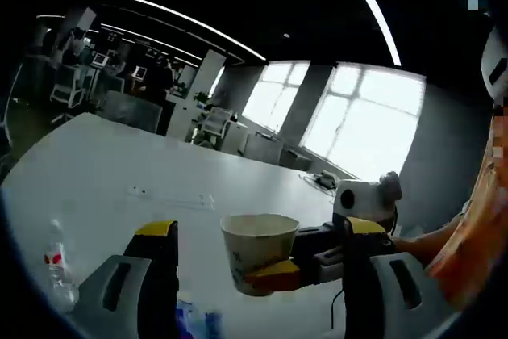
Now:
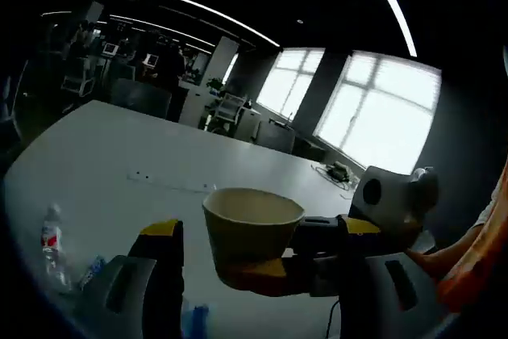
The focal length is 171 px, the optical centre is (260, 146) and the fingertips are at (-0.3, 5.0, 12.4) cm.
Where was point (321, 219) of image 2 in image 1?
[312, 229]
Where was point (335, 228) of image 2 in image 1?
[326, 233]
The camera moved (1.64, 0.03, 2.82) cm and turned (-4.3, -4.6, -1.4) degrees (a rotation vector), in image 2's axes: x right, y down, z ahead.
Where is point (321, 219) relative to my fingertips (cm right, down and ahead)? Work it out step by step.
Same point in image 1: (312, 229)
Lens distortion: too large to triangulate
Depth ≈ 16.4 cm
Right of the camera ≈ 6.6 cm
Down from the camera ≈ 7.9 cm
From the fingertips = (right, down, depth) - fingertips = (6.6, 7.9, 16.4) - (-0.3, 5.0, 12.4) = (6.9, 2.9, 4.0) cm
Is that point where the fingertips would close? no
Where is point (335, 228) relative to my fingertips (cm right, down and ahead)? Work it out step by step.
Same point in image 1: (326, 233)
Lens distortion: too large to triangulate
Depth ≈ 14.4 cm
Right of the camera ≈ 7.4 cm
Down from the camera ≈ 8.1 cm
From the fingertips = (right, down, depth) - fingertips = (7.4, 8.1, 14.4) - (-0.3, 5.0, 12.4) = (7.7, 3.1, 2.0) cm
Is that point where the fingertips would close? no
